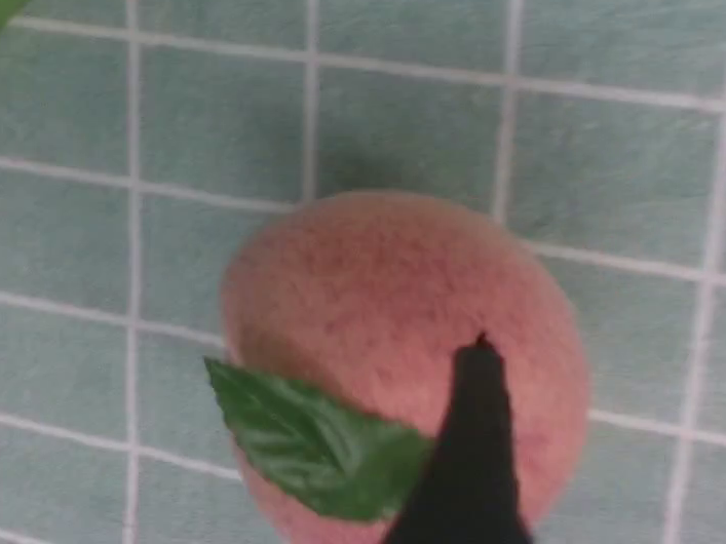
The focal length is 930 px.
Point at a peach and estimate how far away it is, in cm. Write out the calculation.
Location: (370, 283)
Edges: (258, 234), (586, 413)
Span in pixels = √((586 − 258)² + (413 − 234)²) = 374 px
True span ≈ 7.7 cm
Distance = focal length × true span / span in pixels = 930 × 7.7 / 374 = 19.1 cm
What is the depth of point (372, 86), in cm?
22.4
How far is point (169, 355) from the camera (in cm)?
25.4
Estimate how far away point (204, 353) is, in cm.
25.1
